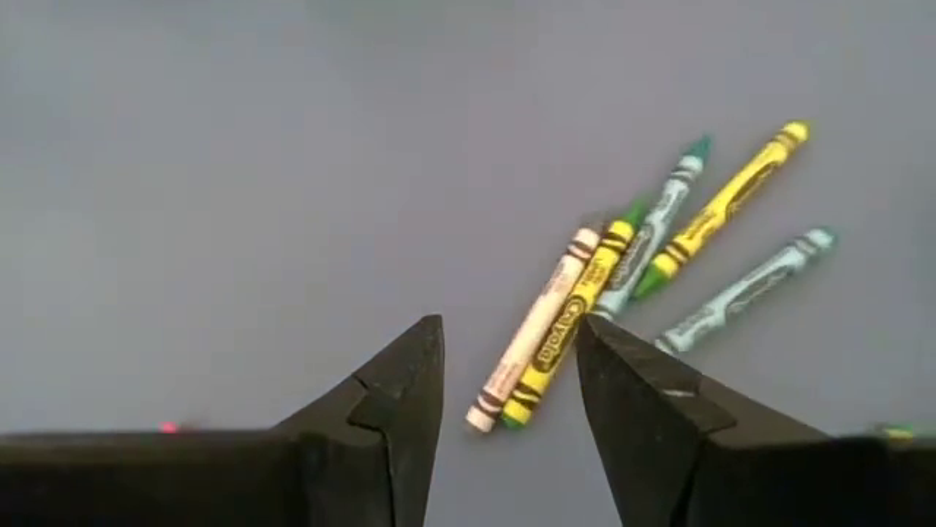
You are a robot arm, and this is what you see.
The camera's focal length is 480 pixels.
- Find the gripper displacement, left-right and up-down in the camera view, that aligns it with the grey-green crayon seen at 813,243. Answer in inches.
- About 4.3 in to the right and 0.2 in up.
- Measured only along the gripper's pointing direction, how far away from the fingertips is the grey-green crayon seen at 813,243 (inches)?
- I'd say 2.3 in.
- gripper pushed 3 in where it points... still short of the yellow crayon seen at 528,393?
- Nope
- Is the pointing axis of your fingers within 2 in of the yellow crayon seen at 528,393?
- Yep
